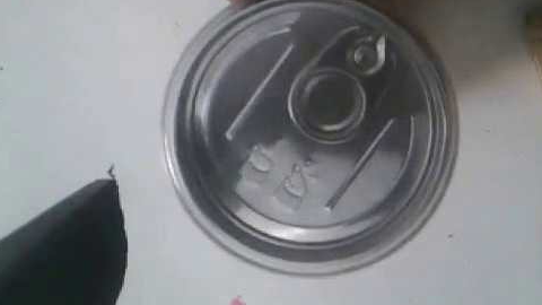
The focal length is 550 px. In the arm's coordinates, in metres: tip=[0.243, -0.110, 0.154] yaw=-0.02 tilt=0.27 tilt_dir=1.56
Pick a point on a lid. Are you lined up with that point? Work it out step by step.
Lid: at (309, 127)
Spot straight below the gripper: (341, 179)
Error right in the picture ≈ -0.009 m
Error up in the picture ≈ 0.015 m
Picture right, in the arm's axes = (cos(yaw), sin(yaw)) = (cos(-0.02), sin(-0.02)) = (1.000, -0.020)
Picture up, in the arm's axes = (-sin(yaw), cos(yaw)) = (0.020, 1.000)
Move = error right × picture right + error up × picture up = -0.009 × (1.000, -0.020) + 0.015 × (0.020, 1.000) = (-0.009, 0.015) m
New position = tip + move = (0.243, -0.110) + (-0.009, 0.015) = (0.234, -0.095) m
Length of the move = √((-0.009)² + 0.015²) = 0.017 m
Lined up (within 0.02 m)? 0.017 < 0.02, so yes
